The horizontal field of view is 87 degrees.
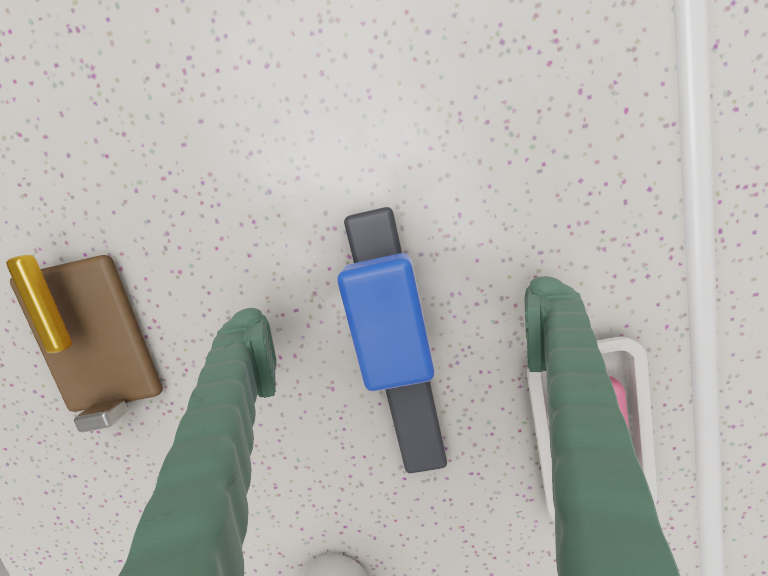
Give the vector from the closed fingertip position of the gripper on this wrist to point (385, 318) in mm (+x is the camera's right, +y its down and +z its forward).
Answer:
(-6, -6, -22)

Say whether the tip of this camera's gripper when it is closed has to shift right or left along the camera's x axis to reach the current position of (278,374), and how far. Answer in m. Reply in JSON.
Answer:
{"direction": "left", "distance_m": 0.079}

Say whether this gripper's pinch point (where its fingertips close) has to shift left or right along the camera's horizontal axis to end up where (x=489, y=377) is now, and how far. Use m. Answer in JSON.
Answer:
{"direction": "right", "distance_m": 0.063}

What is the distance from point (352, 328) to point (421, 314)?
0.121 ft

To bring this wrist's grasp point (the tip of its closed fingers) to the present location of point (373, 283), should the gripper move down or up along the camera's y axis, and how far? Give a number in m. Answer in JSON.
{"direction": "up", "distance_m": 0.024}

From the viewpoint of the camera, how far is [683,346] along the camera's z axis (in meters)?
0.258

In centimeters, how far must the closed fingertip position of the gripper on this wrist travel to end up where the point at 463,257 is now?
6.1

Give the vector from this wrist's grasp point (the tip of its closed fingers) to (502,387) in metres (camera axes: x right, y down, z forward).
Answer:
(0.072, 0.045, 0.038)

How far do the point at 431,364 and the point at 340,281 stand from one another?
0.066 metres

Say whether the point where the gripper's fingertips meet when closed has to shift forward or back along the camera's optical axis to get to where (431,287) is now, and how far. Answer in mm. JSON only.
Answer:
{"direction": "forward", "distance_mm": 23}

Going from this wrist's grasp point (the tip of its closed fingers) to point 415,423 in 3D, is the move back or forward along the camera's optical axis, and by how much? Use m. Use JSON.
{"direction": "forward", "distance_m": 0.035}

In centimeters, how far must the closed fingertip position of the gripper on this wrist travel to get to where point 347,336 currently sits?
4.7

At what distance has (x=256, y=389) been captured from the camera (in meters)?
0.193

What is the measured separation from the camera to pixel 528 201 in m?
0.240

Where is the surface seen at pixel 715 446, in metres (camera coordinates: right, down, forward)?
(0.220, 0.105, 0.270)

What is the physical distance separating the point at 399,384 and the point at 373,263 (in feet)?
0.221

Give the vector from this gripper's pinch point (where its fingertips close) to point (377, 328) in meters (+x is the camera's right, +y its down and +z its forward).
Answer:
(-0.011, 0.000, -0.021)

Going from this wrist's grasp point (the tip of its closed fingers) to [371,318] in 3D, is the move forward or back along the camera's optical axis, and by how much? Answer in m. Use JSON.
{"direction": "back", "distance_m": 0.022}

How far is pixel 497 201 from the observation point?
0.241m

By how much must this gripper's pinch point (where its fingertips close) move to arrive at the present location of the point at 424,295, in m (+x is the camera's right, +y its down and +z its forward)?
(0.019, -0.017, 0.025)
